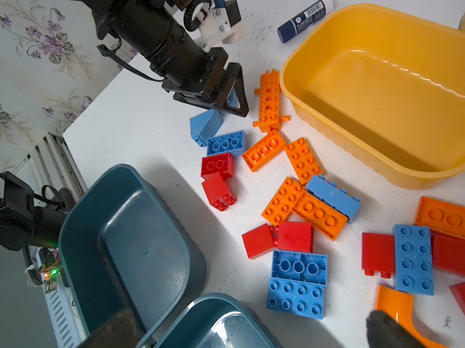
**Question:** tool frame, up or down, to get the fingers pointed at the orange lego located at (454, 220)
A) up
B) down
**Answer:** B

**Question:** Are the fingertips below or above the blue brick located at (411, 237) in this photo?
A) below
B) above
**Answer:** A

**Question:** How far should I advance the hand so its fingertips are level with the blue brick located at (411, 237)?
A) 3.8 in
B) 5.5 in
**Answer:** B

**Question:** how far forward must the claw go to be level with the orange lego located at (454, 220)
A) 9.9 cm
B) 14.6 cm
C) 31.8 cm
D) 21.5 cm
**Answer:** B

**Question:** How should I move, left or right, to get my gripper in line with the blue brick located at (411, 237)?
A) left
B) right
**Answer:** B

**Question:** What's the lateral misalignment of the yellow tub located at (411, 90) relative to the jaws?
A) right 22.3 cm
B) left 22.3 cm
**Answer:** A

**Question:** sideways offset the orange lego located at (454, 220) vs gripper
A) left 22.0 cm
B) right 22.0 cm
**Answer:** B

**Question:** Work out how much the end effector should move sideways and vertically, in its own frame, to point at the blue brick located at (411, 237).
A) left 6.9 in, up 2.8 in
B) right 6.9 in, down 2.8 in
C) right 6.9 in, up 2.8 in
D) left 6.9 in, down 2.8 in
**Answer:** B

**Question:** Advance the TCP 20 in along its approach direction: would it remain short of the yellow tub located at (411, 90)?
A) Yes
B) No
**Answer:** B

